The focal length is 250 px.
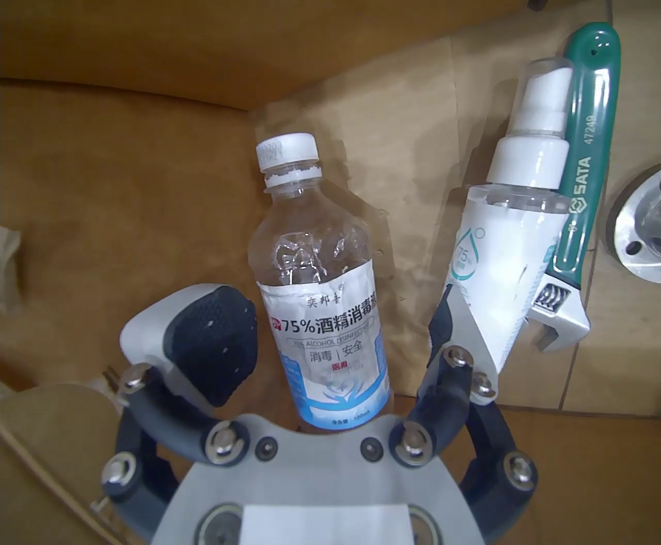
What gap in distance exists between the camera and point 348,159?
146mm

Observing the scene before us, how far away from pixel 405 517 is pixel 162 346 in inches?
3.09

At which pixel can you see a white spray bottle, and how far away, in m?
(512, 249), 0.100 m

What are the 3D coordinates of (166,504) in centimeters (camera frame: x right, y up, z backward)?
(-3.9, -5.6, -5.6)

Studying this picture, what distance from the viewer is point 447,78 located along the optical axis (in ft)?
0.37

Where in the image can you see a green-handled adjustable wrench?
(583, 154)

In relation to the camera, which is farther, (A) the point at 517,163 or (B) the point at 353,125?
(B) the point at 353,125

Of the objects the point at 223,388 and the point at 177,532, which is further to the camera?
the point at 223,388

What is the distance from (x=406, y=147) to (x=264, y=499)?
15.3 centimetres

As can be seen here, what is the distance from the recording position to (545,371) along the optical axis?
5.65 inches

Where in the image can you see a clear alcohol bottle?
[315,268]

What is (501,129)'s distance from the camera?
0.11 metres

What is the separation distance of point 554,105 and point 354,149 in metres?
0.09

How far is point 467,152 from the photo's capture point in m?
0.12

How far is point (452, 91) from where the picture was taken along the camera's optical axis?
4.44 inches

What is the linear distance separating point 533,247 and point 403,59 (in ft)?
0.35

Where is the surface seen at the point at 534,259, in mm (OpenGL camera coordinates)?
(89, 7, -99)

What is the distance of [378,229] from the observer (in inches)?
6.11

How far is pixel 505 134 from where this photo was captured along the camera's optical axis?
0.11 m

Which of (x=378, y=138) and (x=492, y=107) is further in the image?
(x=378, y=138)
